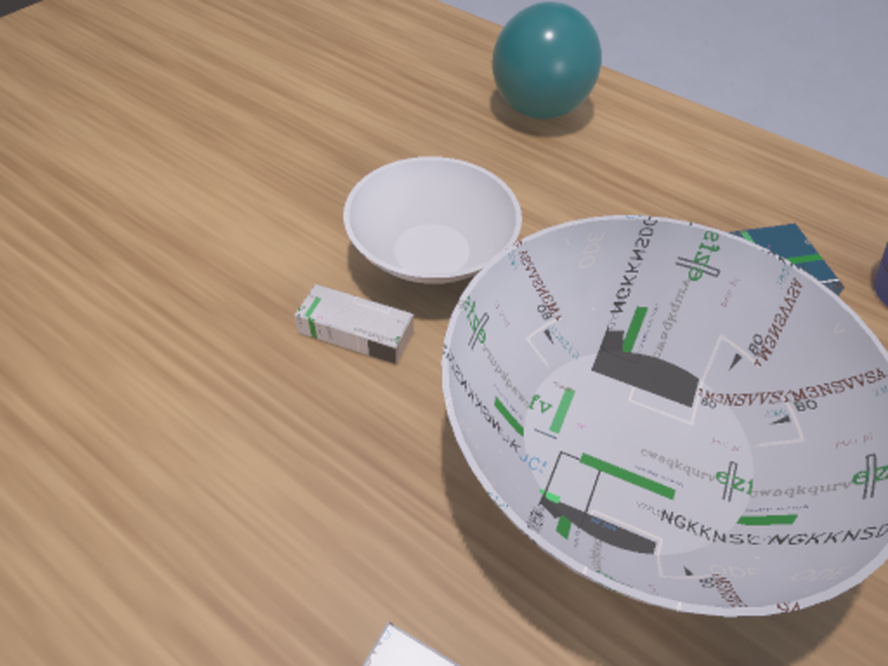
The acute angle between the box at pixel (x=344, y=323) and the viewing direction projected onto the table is 72 degrees.
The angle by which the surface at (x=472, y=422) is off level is 59 degrees.
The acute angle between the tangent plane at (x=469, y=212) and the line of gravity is 45 degrees.
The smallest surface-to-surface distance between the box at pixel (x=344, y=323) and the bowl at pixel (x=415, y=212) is 1.4 centimeters.
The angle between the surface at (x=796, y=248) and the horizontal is 0 degrees.
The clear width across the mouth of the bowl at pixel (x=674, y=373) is 16.4 centimeters.
